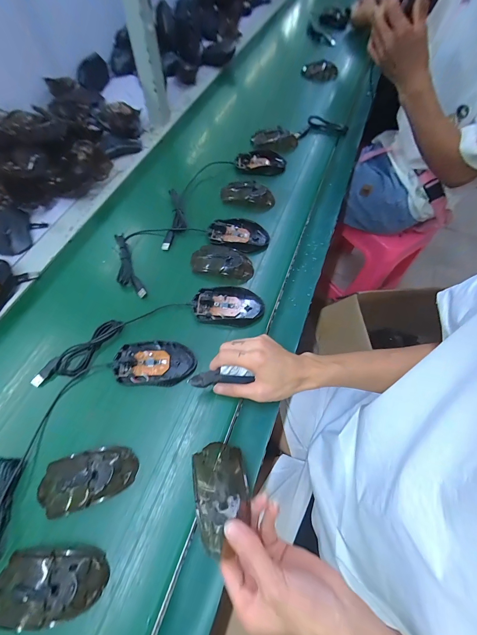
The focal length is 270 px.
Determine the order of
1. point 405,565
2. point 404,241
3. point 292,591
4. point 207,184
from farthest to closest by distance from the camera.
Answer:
1. point 404,241
2. point 207,184
3. point 405,565
4. point 292,591

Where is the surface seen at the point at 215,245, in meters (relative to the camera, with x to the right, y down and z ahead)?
(-0.042, -0.131, 0.488)

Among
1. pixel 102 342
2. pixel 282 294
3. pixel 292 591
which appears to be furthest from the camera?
pixel 282 294

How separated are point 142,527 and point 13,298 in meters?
0.399

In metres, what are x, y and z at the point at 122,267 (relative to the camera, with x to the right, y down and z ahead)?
(-0.199, -0.086, 0.463)

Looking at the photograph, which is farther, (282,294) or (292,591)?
(282,294)

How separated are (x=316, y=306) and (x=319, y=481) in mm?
980

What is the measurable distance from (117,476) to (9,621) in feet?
0.489

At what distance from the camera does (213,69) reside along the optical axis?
84.5cm

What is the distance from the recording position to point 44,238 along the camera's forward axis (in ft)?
1.638

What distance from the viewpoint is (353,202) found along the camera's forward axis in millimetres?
836

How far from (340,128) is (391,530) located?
0.811 m

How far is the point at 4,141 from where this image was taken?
53.2cm

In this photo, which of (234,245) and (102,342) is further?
(234,245)

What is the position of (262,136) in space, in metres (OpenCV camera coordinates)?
(0.057, -0.435, 0.648)

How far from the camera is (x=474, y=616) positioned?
0.678ft

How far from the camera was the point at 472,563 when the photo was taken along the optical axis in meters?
0.214

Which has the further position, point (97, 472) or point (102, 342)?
point (102, 342)

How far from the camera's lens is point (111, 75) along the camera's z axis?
78.8cm

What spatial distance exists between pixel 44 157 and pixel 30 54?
32.9 cm

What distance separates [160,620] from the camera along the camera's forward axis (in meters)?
0.286

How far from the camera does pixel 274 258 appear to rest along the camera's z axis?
0.507 m

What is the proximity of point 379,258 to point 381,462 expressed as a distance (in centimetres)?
80.7
